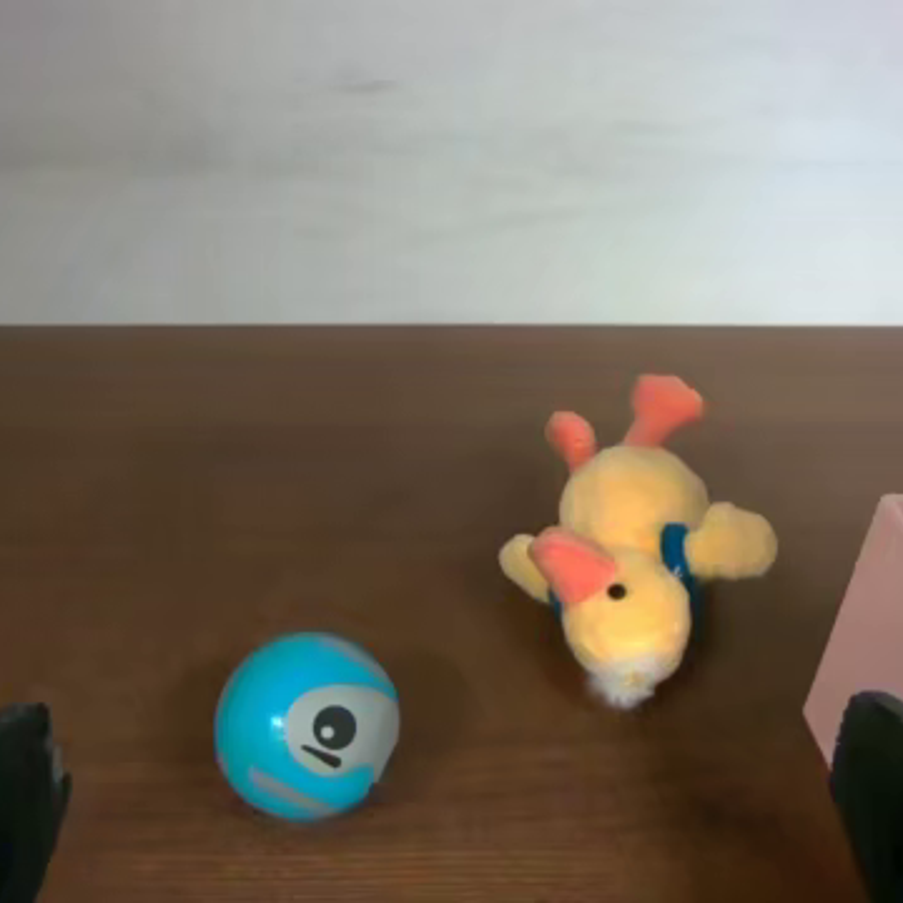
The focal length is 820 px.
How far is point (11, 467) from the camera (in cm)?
45.4
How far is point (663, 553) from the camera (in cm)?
32.2
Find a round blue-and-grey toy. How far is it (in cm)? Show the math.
Pixel: (307, 716)
Edges: (307, 633), (307, 818)
Size in the image = 818 - 633 = 185 px
Real size ≈ 5.6 cm
Distance = focal length × real size / size in the image = 820 × 5.6 / 185 = 24.8 cm
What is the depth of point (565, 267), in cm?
60.8
